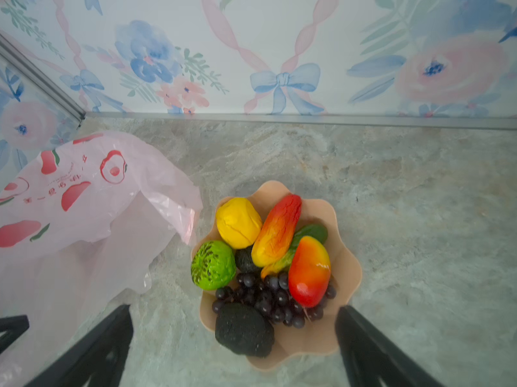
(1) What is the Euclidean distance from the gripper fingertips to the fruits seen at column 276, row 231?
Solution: That's about 233 mm.
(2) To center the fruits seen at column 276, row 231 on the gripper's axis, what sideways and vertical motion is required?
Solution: The gripper should go 55 mm to the right and 102 mm down.
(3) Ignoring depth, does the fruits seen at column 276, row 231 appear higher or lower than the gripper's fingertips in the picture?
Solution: The fruits seen at column 276, row 231 is higher in the picture.
